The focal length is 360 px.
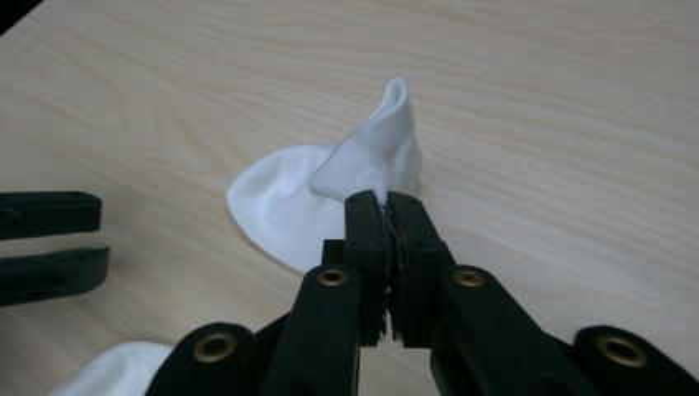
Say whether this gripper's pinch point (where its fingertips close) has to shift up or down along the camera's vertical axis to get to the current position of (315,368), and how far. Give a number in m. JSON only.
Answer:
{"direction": "down", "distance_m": 0.017}

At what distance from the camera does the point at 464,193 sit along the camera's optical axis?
19.6 centimetres

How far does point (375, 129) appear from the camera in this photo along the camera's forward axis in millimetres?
117

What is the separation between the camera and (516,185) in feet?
0.634

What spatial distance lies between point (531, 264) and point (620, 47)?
0.517ft

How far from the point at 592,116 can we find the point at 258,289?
0.694 ft

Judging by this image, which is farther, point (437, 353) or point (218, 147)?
point (218, 147)

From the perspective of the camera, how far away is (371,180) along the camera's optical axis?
112 mm

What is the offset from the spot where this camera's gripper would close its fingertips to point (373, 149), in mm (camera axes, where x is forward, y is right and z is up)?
(6, -1, 22)

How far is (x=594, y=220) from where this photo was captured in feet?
0.588

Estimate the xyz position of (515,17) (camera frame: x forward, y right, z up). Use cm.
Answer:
(24.6, 11.5, 12.4)

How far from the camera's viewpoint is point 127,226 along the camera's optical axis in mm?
219

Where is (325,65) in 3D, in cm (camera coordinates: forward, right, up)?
(25.3, -1.6, 9.3)

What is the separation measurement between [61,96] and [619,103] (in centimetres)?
39.2

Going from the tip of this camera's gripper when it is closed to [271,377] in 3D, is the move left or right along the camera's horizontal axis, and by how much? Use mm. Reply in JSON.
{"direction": "left", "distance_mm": 19}

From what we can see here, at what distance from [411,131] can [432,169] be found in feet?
0.266

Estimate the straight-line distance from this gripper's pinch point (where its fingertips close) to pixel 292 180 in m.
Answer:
0.107

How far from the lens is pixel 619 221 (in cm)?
17.7

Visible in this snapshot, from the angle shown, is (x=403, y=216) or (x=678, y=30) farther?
(x=678, y=30)

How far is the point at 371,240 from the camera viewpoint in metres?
0.077

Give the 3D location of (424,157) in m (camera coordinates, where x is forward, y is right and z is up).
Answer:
(0.209, 0.044, 0.023)

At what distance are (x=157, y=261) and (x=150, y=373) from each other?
0.060 m

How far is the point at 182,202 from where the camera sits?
22.1 cm

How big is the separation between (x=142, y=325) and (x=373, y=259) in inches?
6.79

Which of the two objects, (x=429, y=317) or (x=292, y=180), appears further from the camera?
(x=292, y=180)

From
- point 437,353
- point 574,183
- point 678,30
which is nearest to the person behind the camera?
point 437,353

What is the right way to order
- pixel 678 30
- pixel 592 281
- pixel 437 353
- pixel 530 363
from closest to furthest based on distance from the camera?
1. pixel 530 363
2. pixel 437 353
3. pixel 592 281
4. pixel 678 30
